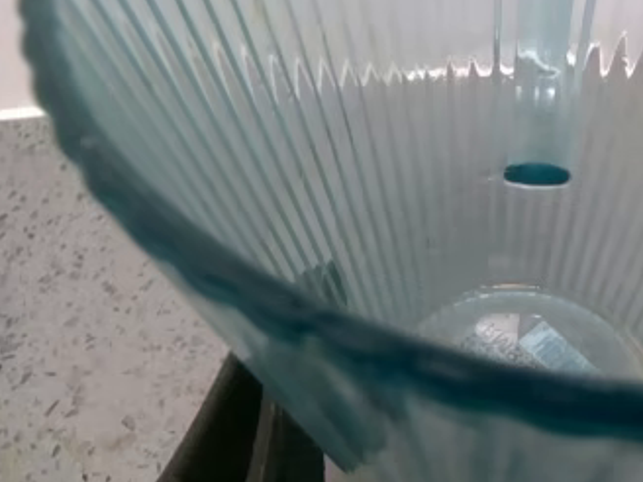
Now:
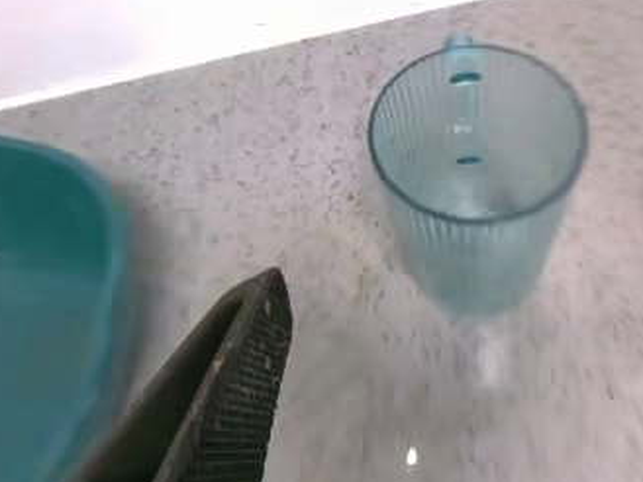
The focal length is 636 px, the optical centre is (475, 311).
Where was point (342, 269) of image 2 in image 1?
hidden
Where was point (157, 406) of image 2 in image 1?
on the gripper
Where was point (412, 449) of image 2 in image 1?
out of view
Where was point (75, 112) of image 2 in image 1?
out of view
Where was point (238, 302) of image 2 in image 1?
on the gripper
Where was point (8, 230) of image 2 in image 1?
out of view
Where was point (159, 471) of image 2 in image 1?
on the gripper
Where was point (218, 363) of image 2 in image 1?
on the gripper
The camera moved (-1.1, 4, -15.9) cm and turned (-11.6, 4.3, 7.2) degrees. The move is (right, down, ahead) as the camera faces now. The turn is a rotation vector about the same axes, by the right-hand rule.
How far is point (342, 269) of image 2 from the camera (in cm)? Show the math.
Same point in image 1: hidden, so can't triangulate
Estimated depth ≈ 33.6 cm
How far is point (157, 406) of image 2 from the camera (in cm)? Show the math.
Same point in image 1: it moves with the camera, so can't triangulate
Estimated depth ≈ 8.7 cm
